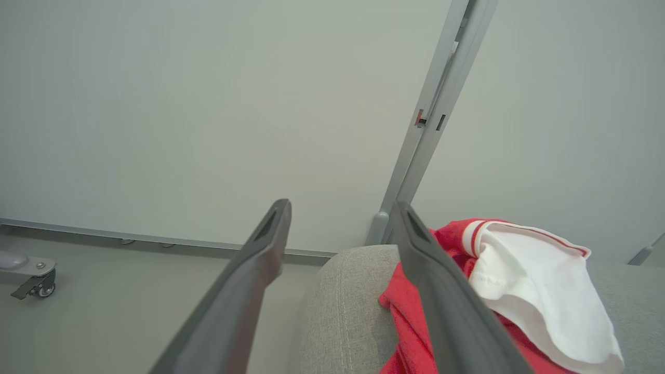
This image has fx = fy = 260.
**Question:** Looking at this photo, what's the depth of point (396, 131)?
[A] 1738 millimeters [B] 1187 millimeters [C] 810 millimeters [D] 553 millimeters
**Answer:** [D] 553 millimeters

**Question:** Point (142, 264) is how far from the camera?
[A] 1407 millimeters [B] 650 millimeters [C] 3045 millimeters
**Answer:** [B] 650 millimeters

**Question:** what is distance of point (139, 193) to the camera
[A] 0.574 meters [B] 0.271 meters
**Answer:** [A] 0.574 meters

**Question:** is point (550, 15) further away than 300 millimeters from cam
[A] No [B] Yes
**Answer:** [B] Yes

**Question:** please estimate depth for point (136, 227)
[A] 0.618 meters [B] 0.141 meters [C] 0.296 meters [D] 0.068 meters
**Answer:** [A] 0.618 meters

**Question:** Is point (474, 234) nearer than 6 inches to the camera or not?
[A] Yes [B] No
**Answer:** [B] No

